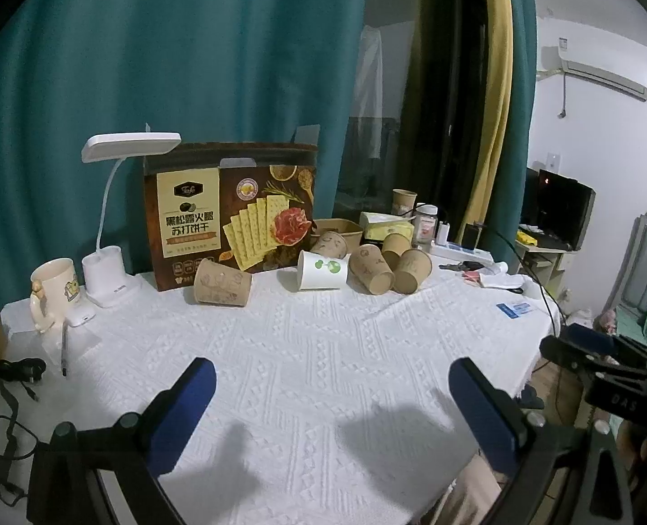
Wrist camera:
Query: Report the depth difference of the point at (x=260, y=47) with respect to the point at (x=376, y=508).
[a] 7.9 centimeters
[b] 29.5 centimeters
[c] 15.3 centimeters
[d] 4.1 centimeters
Result: b
Query: In terms of depth, which comes first from the camera: the point at (x=398, y=236) or the point at (x=244, y=213)?
[a] the point at (x=244, y=213)
[b] the point at (x=398, y=236)
Result: a
Query: Camera-to-point at (x=440, y=299) range?
[a] 26.9 centimeters
[b] 50.8 centimeters
[c] 96.2 centimeters
[d] 14.2 centimeters
Result: b
